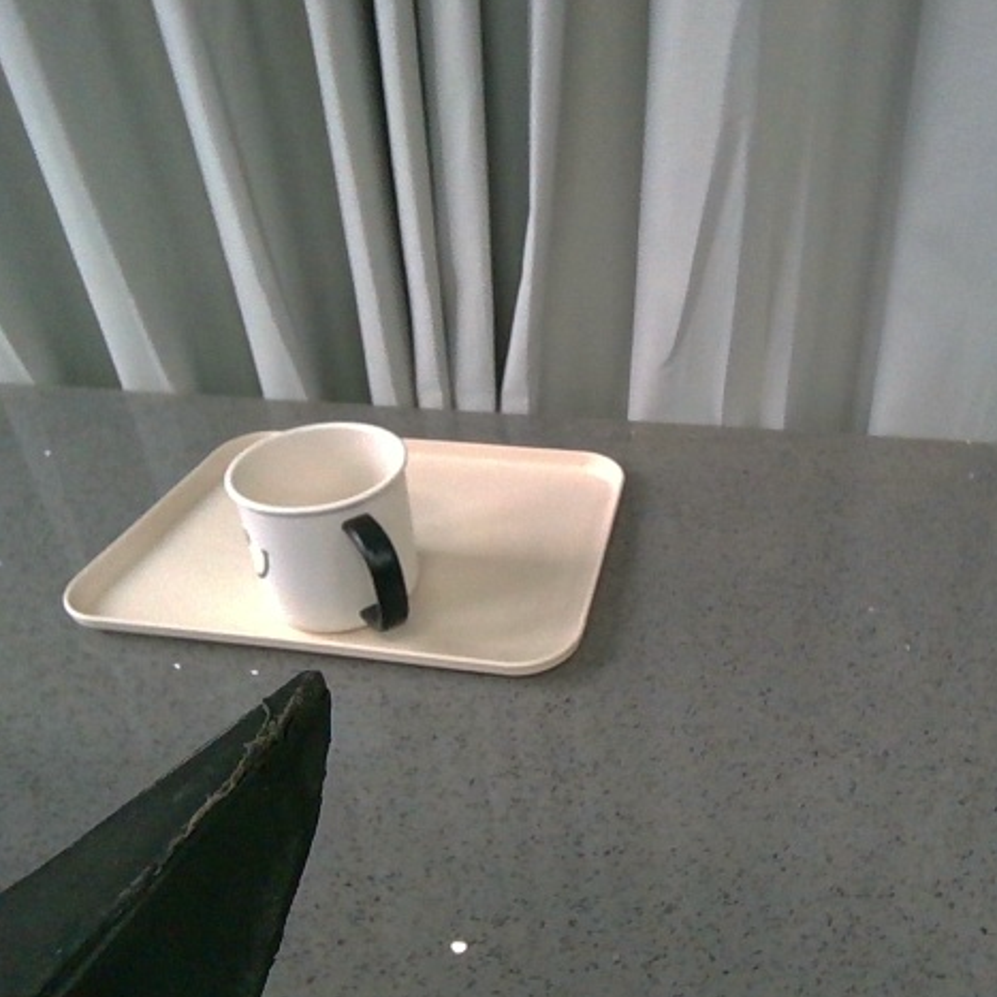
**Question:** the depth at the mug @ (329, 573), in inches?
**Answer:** About 17.6 inches

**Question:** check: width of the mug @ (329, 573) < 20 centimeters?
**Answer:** Yes

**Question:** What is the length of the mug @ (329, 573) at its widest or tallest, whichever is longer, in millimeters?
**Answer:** About 121 millimeters

